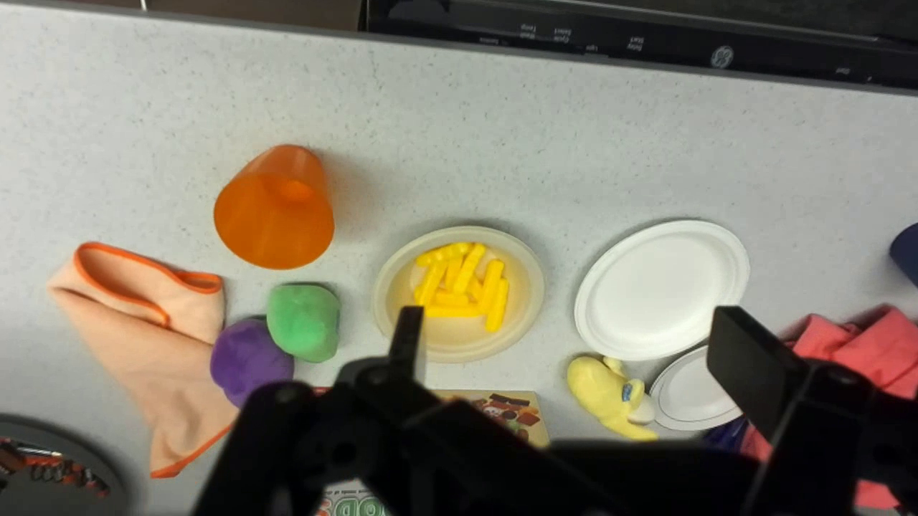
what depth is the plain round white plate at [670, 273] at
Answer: 529 mm
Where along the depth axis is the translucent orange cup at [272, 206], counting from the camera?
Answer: 421 mm
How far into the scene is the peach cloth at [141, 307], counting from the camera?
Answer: 462 mm
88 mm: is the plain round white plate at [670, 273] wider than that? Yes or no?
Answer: yes
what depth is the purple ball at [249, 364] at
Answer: 456 mm
